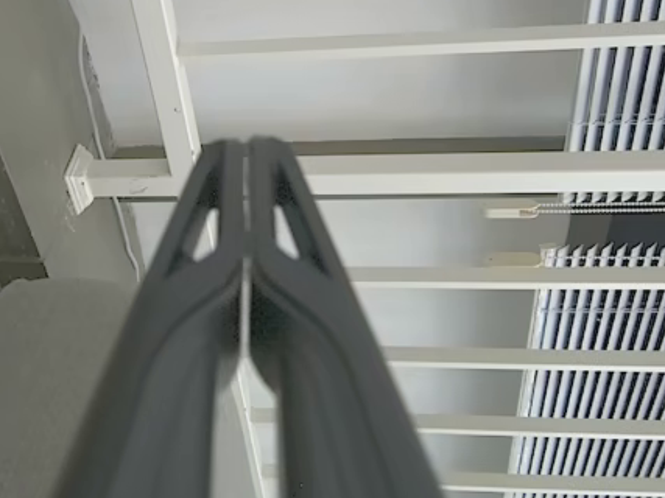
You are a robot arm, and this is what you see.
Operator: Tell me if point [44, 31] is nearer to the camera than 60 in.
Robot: yep
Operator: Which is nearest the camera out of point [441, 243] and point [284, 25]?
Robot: Point [284, 25] is in front.
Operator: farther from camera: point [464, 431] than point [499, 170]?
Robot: yep
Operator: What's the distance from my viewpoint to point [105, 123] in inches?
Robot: It's roughly 44.1 in from the lens.
